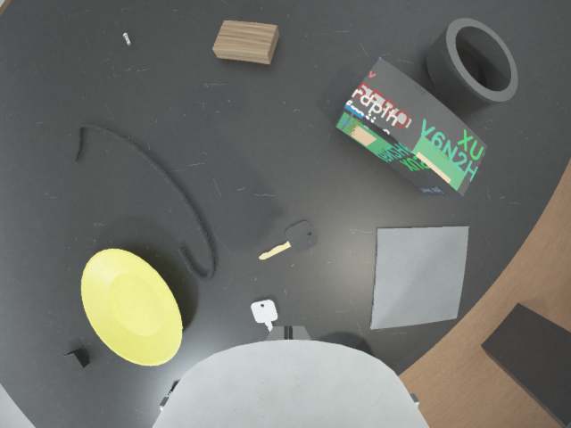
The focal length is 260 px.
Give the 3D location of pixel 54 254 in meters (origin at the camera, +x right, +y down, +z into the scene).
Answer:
(-0.327, 0.058, 0.272)

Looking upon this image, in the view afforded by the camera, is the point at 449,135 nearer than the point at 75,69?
Yes

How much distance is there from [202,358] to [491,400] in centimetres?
216.8

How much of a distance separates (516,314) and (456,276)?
1.497 metres

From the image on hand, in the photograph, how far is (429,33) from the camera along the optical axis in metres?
0.225

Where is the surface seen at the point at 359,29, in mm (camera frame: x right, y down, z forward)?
(81, -199, 230)

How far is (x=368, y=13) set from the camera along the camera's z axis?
0.227 meters

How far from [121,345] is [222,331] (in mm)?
141

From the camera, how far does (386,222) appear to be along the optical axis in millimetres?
246

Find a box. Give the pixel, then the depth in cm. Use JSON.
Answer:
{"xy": [412, 132], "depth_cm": 17.4}

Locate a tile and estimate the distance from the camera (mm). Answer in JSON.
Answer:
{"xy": [418, 275], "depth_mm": 245}

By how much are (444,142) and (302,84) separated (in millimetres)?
144

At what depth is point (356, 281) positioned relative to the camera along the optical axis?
0.252 metres

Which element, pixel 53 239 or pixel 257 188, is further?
pixel 53 239

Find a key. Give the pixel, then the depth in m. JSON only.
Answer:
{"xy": [265, 312], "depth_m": 0.256}

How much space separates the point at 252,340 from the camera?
0.263m

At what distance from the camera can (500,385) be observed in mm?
1141

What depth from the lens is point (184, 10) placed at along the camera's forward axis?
23.7 centimetres

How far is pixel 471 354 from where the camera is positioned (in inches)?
44.58

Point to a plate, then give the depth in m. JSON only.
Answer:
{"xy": [131, 308], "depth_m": 0.265}

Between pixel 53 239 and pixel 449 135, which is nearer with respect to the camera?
pixel 449 135

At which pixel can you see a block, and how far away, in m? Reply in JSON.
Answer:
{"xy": [246, 41], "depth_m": 0.217}
